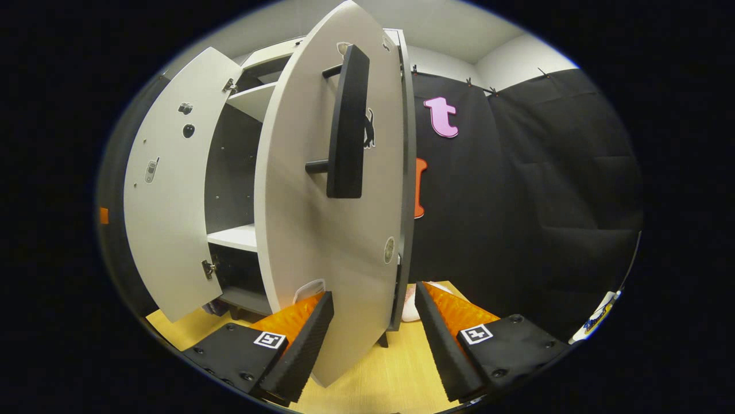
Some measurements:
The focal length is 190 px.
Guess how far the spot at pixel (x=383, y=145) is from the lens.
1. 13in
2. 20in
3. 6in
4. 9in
4.
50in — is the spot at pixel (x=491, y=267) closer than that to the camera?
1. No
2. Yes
2.
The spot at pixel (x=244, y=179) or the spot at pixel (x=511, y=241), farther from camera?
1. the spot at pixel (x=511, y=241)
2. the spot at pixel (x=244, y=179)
1.
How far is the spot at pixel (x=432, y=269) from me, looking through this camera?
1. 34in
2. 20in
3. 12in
1.
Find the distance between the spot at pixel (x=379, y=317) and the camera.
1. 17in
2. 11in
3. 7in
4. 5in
2.
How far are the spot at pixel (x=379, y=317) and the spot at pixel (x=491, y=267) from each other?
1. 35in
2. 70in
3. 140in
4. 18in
1.
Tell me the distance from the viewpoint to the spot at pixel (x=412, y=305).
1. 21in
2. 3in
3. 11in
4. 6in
1.
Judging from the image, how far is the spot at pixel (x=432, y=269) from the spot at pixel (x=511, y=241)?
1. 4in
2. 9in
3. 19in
3.
